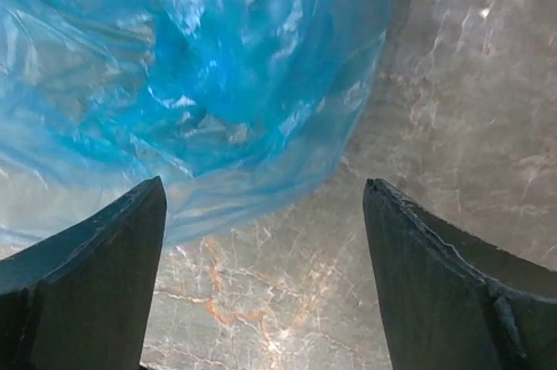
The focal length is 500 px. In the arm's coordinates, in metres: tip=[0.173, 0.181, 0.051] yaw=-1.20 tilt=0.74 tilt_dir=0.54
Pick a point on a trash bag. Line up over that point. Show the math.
Trash bag: pixel (84, 24)
Going straight down, the gripper lands at: (281, 160)
Offset right in the picture ≈ -0.078 m
Offset up in the picture ≈ 0.052 m
Picture right, in the arm's axes = (cos(yaw), sin(yaw)) = (cos(-1.20), sin(-1.20)) = (0.362, -0.932)
Picture up, in the arm's axes = (-sin(yaw), cos(yaw)) = (0.932, 0.362)
Move = offset right * picture right + offset up * picture up = -0.078 * (0.362, -0.932) + 0.052 * (0.932, 0.362) = (0.020, 0.092) m
New position = tip + move = (0.173, 0.181) + (0.020, 0.092) = (0.193, 0.273) m
Length of the move = sqrt(0.020^2 + 0.092^2) = 0.094 m
Lined up to begin with (within 0.02 m)? 0.094 >= 0.02, so no
